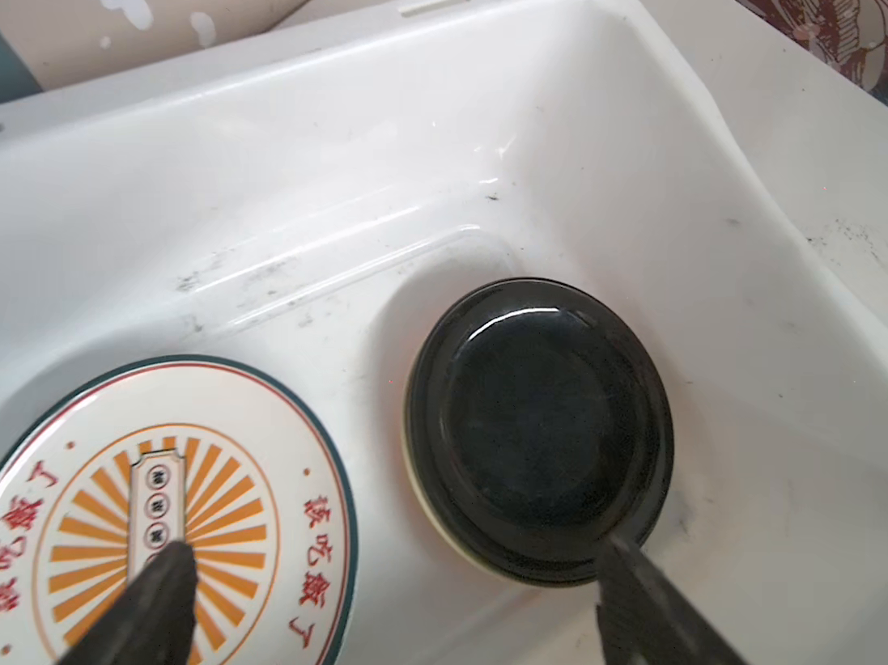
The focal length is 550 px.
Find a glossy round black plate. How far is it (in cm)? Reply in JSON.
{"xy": [537, 408], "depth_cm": 32.0}
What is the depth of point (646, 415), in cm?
31.5
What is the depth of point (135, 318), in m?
0.316
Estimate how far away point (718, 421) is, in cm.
30.6
